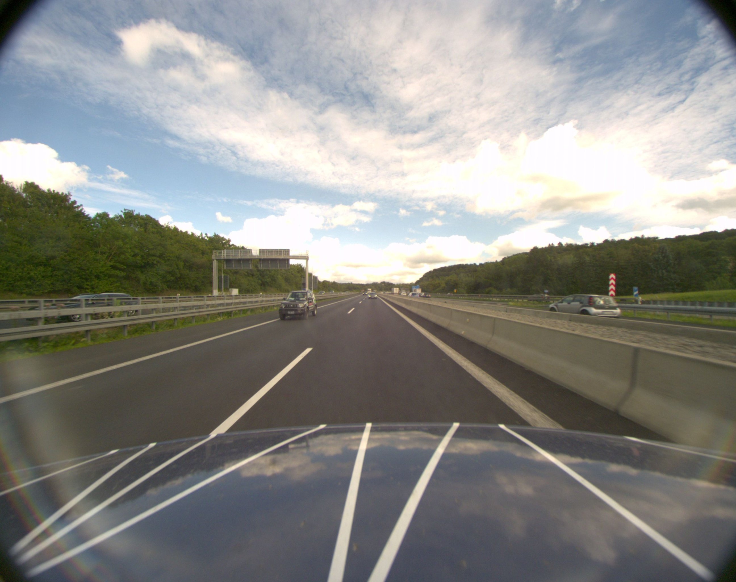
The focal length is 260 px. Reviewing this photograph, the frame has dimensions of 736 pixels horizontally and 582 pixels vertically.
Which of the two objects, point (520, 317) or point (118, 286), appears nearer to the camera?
point (520, 317)

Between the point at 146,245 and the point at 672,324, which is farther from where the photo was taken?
the point at 146,245

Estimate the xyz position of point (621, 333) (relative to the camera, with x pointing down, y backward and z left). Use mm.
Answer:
(894, -5802, -5667)

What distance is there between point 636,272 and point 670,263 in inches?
290

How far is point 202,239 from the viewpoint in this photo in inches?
2074

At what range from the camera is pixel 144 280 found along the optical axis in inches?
1333

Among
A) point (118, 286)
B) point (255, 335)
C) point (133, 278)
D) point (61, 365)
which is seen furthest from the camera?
point (133, 278)

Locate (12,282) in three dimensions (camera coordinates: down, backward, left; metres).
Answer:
(-0.96, -22.15, 30.59)

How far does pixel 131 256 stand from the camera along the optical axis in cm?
3166

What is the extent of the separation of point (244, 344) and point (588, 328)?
1008 cm

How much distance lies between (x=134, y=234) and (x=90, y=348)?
117 ft

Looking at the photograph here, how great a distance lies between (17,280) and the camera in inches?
876

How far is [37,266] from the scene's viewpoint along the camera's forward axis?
76.9 ft

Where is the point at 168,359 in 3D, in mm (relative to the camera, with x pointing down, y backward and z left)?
(1731, -6804, 5283)

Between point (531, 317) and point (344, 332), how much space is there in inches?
273

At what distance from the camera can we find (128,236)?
31.2 meters

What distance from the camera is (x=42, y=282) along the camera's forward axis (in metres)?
23.8

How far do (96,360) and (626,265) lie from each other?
114m

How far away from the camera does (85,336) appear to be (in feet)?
30.1

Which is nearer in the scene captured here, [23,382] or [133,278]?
[23,382]

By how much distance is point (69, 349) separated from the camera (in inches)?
327

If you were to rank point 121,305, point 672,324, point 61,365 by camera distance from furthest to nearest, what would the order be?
1. point 672,324
2. point 121,305
3. point 61,365

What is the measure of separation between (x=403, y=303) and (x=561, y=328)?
61.6 ft
